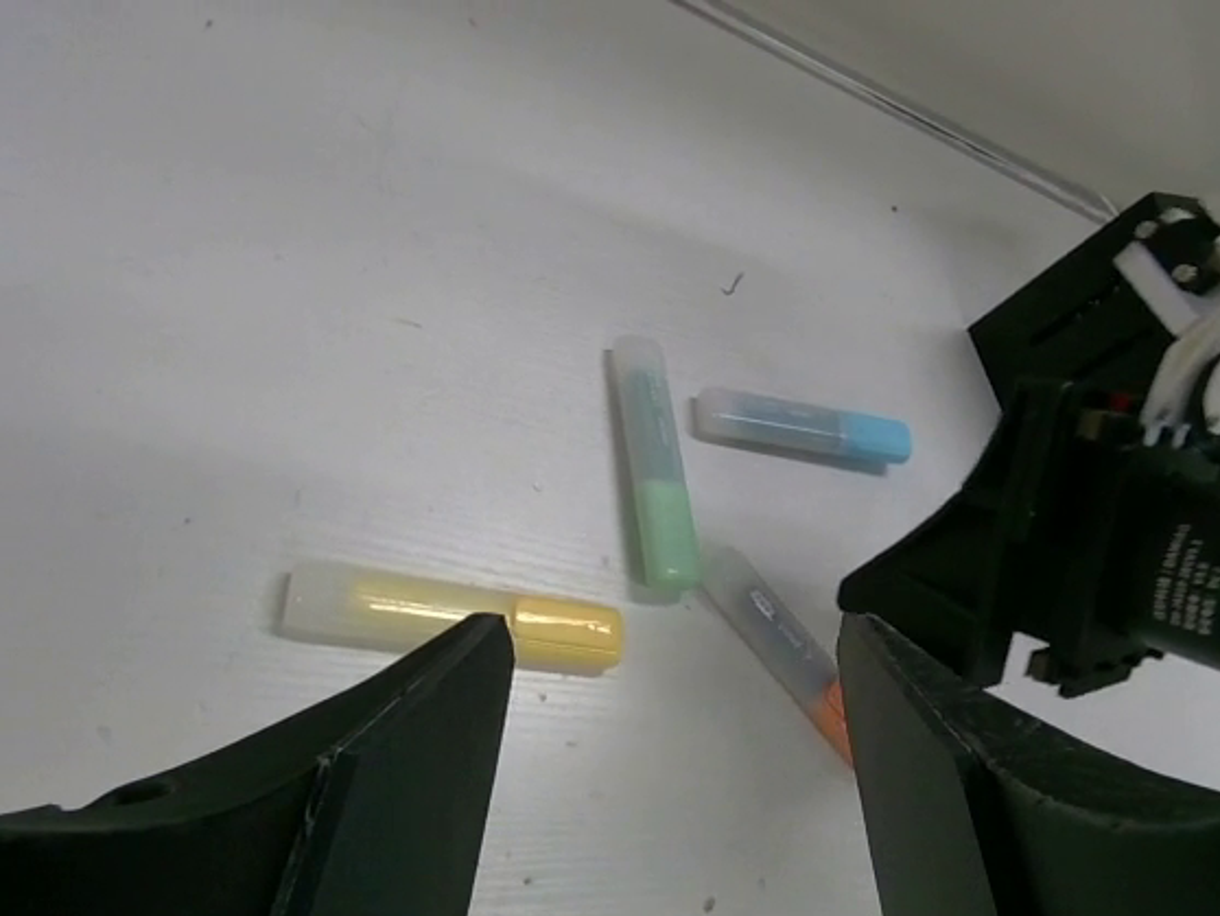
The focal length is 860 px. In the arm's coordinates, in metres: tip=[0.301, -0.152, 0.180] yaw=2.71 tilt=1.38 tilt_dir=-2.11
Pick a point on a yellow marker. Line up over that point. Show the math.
Yellow marker: at (337, 602)
Where the gripper would land: (437, 787)
Error right in the picture ≈ -0.042 m
Error up in the picture ≈ 0.057 m
Picture right, in the arm's axes = (cos(yaw), sin(yaw)) = (cos(2.71), sin(2.71)) = (-0.908, 0.418)
Picture up, in the arm's axes = (-sin(yaw), cos(yaw)) = (-0.418, -0.908)
Move = error right × picture right + error up × picture up = -0.042 × (-0.908, 0.418) + 0.057 × (-0.418, -0.908) = (0.014, -0.069) m
Target = tip + move = (0.301, -0.152) + (0.014, -0.069) = (0.315, -0.221) m
Length of the move = √(0.014² + (-0.069)²) = 0.070 m
Lined up before the move (within 0.02 m)? 0.070 ≥ 0.02, so no
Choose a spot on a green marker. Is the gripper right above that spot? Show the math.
Green marker: at (639, 361)
Where the gripper would land: (437, 787)
Error right in the picture ≈ 0.061 m
Error up in the picture ≈ 0.187 m
Picture right, in the arm's axes = (cos(yaw), sin(yaw)) = (cos(2.71), sin(2.71)) = (-0.908, 0.418)
Picture up, in the arm's axes = (-sin(yaw), cos(yaw)) = (-0.418, -0.908)
Move = error right × picture right + error up × picture up = 0.061 × (-0.908, 0.418) + 0.187 × (-0.418, -0.908) = (-0.134, -0.144) m
Target = tip + move = (0.301, -0.152) + (-0.134, -0.144) = (0.167, -0.296) m
Length of the move = √((-0.134)² + (-0.144)²) = 0.197 m
Lined up (within 0.02 m)? 0.197 ≥ 0.02, so no
